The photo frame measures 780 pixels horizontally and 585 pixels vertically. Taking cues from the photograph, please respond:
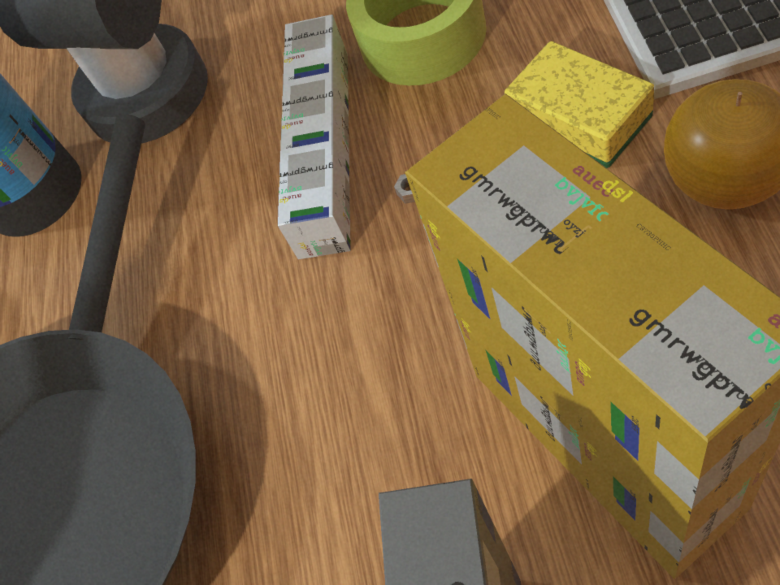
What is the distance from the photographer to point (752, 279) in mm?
309

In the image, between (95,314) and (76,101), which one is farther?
(76,101)

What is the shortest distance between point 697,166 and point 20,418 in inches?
19.19

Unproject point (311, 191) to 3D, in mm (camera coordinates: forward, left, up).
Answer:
(601, 54, 70)

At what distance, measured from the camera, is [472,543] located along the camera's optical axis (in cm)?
31.7

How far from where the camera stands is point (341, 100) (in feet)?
2.20

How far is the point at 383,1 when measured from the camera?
2.344 feet

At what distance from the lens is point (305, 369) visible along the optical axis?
58.5cm

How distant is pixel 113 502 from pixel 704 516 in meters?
0.37

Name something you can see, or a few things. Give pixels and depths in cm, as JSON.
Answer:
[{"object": "box", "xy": [606, 328], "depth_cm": 31.3}]

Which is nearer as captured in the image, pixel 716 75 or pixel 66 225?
pixel 716 75

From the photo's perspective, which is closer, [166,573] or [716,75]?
[166,573]

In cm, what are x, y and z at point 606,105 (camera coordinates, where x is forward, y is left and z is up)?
(59.4, -14.9, 12.9)

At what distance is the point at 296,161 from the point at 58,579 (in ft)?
1.04

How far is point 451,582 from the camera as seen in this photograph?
0.31 m

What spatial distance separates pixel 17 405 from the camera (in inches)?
24.26

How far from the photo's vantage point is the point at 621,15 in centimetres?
65.8

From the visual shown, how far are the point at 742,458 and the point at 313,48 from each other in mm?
459
